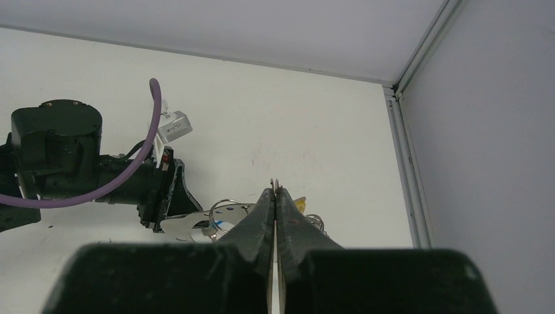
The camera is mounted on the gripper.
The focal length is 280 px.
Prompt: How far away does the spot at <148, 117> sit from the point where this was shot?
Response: The camera is 565 millimetres from the spot at <148, 117>.

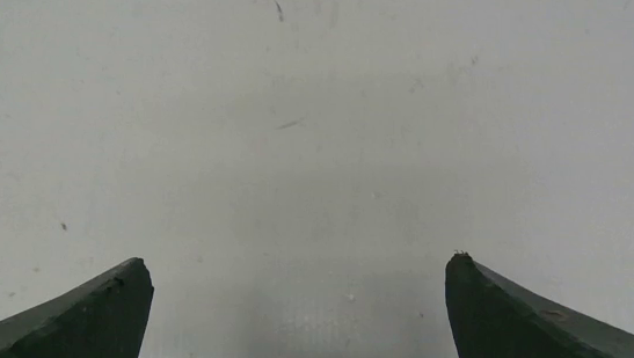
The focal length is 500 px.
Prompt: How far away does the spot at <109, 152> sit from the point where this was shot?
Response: The camera is 254 millimetres from the spot at <109, 152>.

